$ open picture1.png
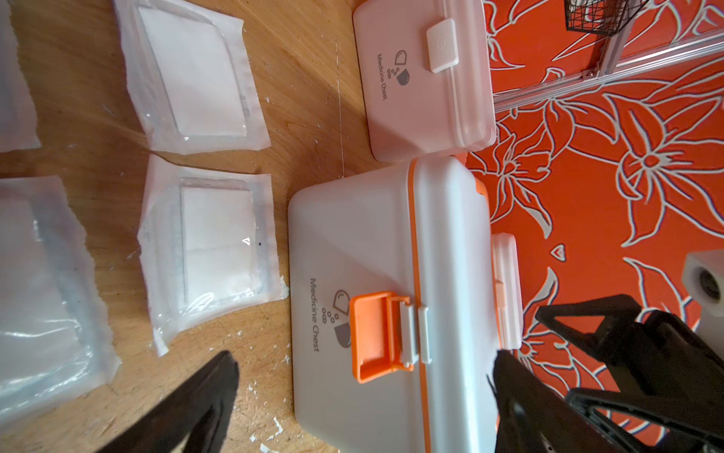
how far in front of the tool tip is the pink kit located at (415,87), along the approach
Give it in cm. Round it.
approx. 29 cm
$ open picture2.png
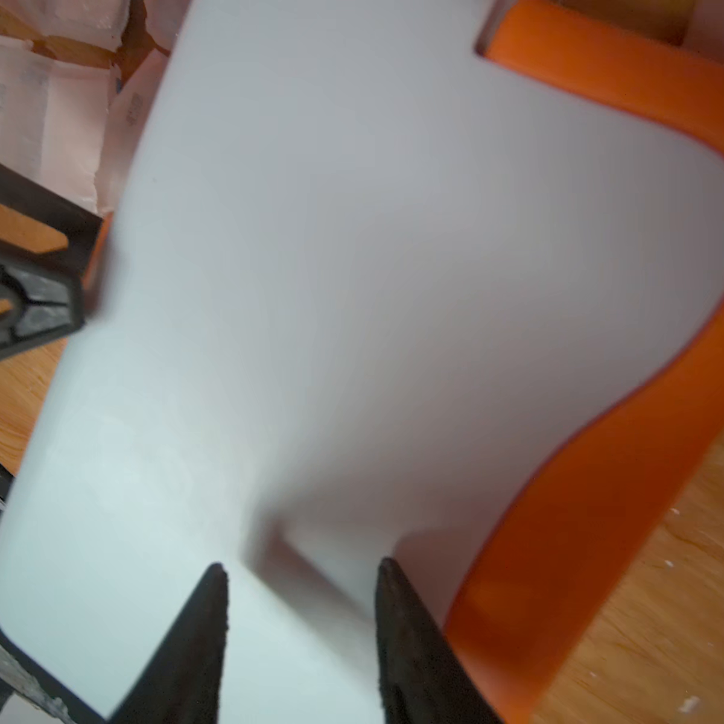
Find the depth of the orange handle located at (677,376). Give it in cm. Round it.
approx. 8 cm
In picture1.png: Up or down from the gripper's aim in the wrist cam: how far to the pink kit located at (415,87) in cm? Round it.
8 cm up
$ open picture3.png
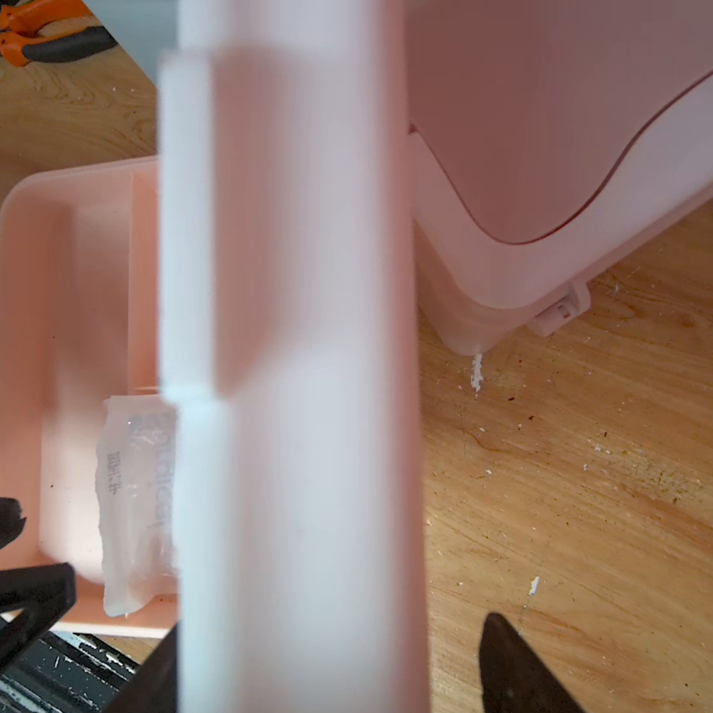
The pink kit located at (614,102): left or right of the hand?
right
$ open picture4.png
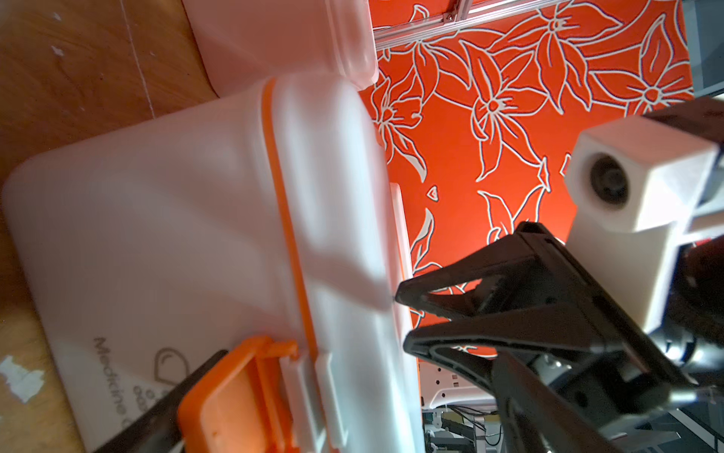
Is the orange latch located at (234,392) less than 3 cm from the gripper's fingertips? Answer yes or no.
no
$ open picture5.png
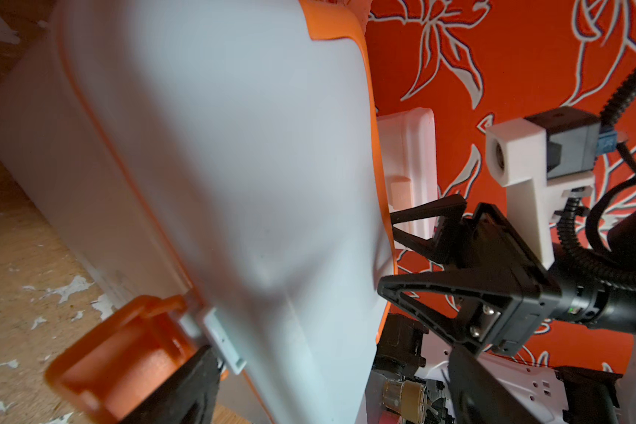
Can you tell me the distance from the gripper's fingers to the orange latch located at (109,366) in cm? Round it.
approx. 7 cm
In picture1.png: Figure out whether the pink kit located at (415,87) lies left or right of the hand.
right
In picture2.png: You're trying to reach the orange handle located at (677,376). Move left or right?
right
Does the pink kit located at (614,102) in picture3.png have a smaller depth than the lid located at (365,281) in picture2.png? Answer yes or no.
no
